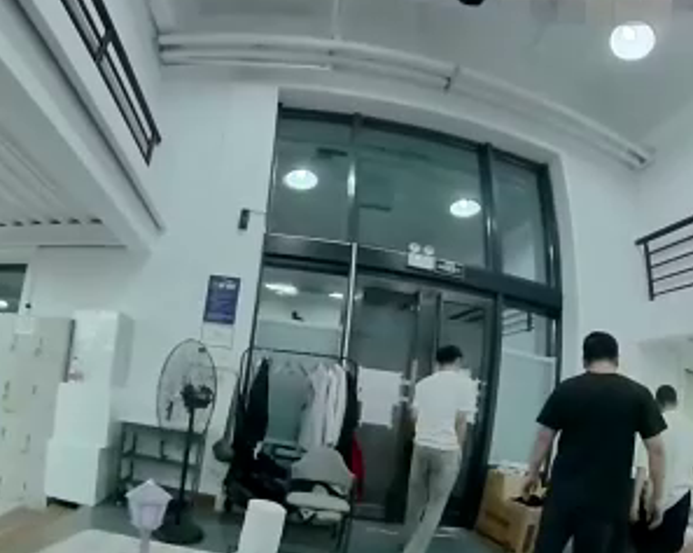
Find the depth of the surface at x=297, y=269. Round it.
The depth at the surface at x=297, y=269 is 12 feet.
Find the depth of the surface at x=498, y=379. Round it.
The depth at the surface at x=498, y=379 is 13 feet.
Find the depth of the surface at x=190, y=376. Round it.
The depth at the surface at x=190, y=376 is 8 feet.
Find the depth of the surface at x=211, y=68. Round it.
The depth at the surface at x=211, y=68 is 13 feet.
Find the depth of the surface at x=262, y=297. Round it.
The depth at the surface at x=262, y=297 is 12 feet.
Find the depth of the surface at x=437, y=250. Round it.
The depth at the surface at x=437, y=250 is 14 feet.
